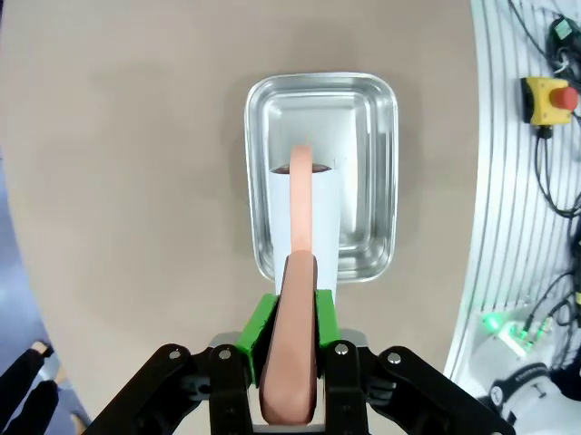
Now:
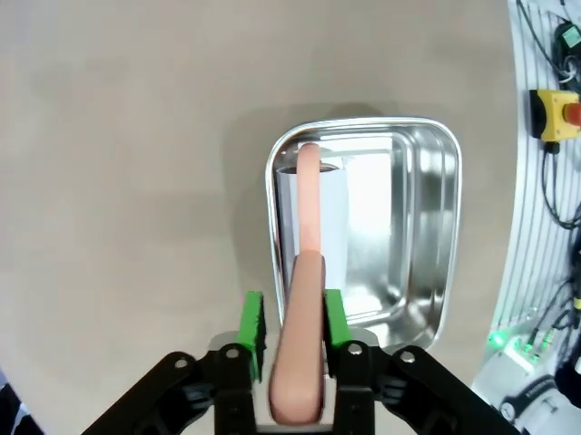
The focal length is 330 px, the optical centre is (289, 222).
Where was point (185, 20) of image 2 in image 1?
[203, 12]
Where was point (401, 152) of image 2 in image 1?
[362, 109]
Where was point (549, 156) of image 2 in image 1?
[542, 142]
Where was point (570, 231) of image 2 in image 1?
[569, 220]
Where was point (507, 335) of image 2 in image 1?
[502, 320]
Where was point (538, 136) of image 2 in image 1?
[529, 121]
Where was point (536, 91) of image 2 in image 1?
[525, 79]
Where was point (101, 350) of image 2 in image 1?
[118, 263]
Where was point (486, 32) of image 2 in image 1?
[444, 16]
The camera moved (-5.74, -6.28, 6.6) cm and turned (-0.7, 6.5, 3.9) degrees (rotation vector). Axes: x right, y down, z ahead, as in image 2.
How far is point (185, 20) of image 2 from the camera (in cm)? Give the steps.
In image 1: (203, 12)
Lens distortion: too large to triangulate
Depth by eye ≈ 19.3 cm
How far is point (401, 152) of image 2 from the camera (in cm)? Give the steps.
In image 1: (362, 109)
Lens distortion: too large to triangulate
Depth by eye ≈ 24.0 cm
